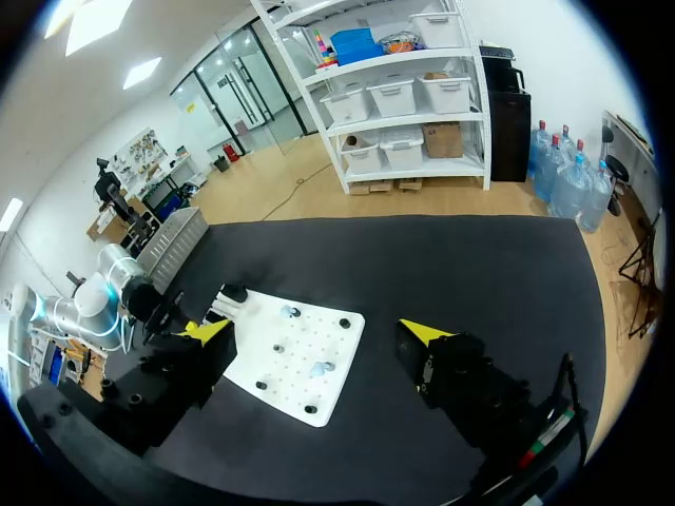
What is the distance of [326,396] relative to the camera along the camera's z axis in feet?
0.724

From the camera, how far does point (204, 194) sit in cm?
351.6

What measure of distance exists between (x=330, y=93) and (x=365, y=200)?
0.885m

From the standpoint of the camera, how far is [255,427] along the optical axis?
0.217 metres

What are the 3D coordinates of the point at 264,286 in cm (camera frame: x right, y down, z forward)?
(-10.9, 7.3, 39.4)

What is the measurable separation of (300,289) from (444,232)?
9.87 inches

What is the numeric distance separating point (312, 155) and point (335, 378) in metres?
2.816

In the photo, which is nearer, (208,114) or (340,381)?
(340,381)

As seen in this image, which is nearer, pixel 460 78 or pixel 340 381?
pixel 340 381

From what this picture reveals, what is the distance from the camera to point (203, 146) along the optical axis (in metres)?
4.202

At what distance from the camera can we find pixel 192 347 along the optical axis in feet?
0.205

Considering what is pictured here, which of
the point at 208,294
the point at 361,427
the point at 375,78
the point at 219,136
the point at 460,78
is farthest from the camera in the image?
the point at 219,136

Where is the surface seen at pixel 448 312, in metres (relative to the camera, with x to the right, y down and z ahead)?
(0.155, 0.083, 0.238)

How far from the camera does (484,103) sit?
838mm

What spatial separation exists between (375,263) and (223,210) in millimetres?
2741

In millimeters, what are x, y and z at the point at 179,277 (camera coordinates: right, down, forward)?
(-411, 91, 537)

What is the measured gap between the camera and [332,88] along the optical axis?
1.543 meters

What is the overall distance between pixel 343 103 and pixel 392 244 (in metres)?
1.294

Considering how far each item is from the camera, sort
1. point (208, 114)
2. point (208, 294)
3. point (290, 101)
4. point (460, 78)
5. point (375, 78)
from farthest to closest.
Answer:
point (208, 114) → point (290, 101) → point (375, 78) → point (460, 78) → point (208, 294)

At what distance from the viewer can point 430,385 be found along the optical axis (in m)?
0.067

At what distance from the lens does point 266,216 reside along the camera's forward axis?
6.889 feet

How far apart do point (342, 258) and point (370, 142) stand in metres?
1.372

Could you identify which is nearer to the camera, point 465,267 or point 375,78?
point 465,267
